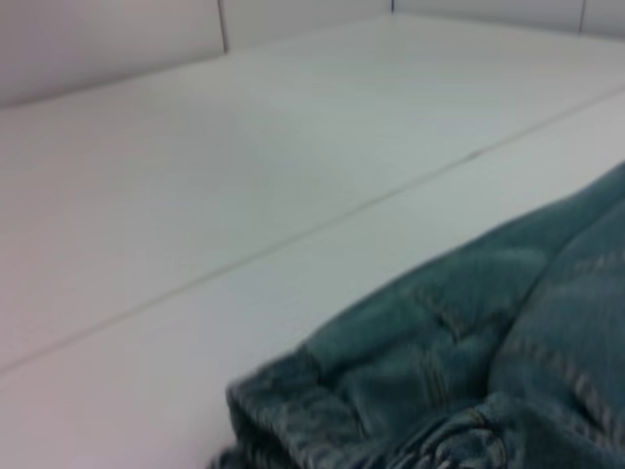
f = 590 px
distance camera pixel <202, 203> 20.4 inches.
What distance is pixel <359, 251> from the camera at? 16.9 inches.
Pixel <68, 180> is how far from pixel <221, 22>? 20.0 inches.
